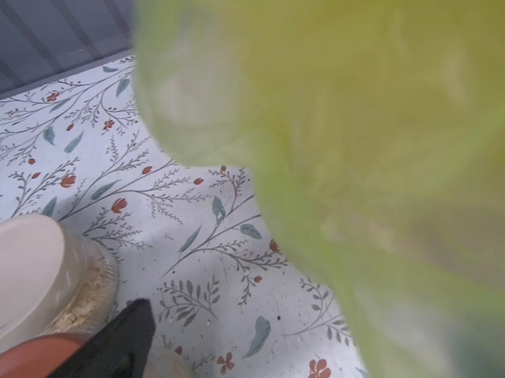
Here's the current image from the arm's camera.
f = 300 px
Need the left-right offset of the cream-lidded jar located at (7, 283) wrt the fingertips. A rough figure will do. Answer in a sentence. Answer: Measured left/right from the fingertips, the cream-lidded jar located at (7, 283) sits 7 in to the left.
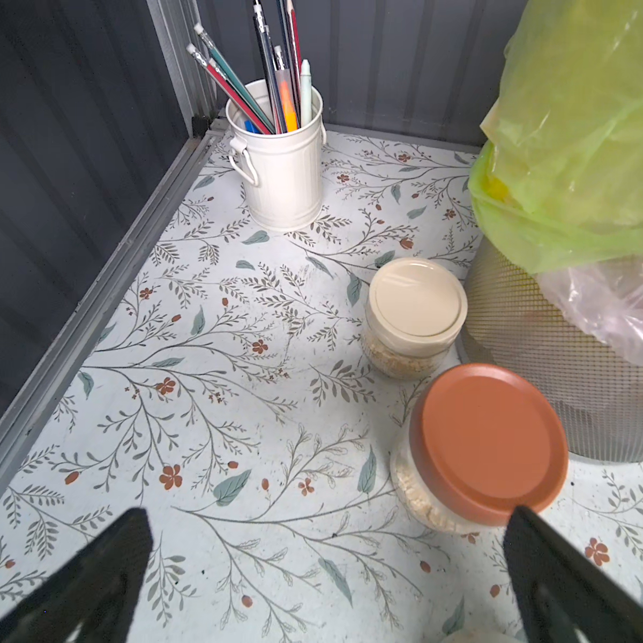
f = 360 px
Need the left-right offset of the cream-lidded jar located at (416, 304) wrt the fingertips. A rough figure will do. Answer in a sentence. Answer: Measured left/right from the fingertips, the cream-lidded jar located at (416, 304) sits 3 in to the right.
